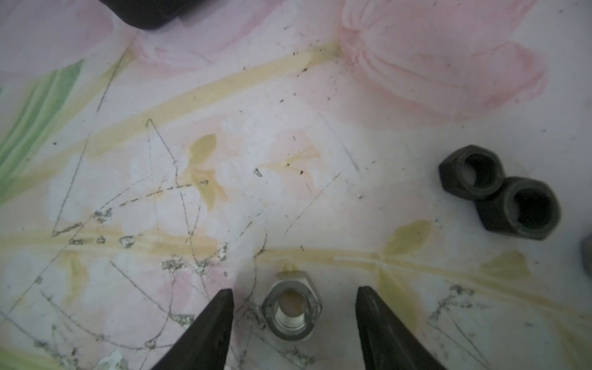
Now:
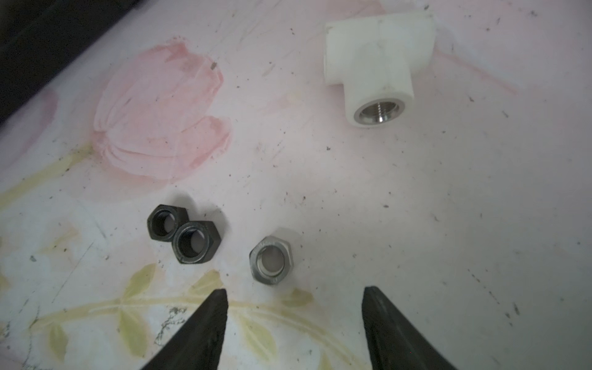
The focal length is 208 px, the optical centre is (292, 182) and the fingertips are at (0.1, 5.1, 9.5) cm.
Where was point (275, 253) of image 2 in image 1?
out of view
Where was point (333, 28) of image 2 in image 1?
out of view
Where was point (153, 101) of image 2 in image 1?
[429, 5]
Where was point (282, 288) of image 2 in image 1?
out of view
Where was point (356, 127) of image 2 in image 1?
out of view
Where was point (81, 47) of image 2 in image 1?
out of view
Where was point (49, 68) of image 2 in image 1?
out of view
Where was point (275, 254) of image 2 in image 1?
out of view
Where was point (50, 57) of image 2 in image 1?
out of view
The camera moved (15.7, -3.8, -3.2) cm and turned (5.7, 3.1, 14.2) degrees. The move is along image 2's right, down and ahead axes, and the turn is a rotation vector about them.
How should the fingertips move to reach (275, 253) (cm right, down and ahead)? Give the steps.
In image 1: out of view, so can't triangulate
Depth ~ 13.2 cm
Right of the camera ~ -1.1 cm
Down from the camera ~ 4.2 cm
Offset = (right, down, depth) - fingertips = (-1.1, 4.2, 13.2) - (0.1, 5.1, 9.5) = (-1.2, -0.9, 3.7) cm
Between the fingers? no
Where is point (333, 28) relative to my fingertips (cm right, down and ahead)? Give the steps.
In image 1: out of view, so can't triangulate
Depth ~ 13.3 cm
Right of the camera ~ 2.6 cm
Down from the camera ~ -9.2 cm
Offset = (right, down, depth) - fingertips = (2.6, -9.2, 13.3) - (0.1, 5.1, 9.5) = (2.5, -14.3, 3.8) cm
Between the fingers? no
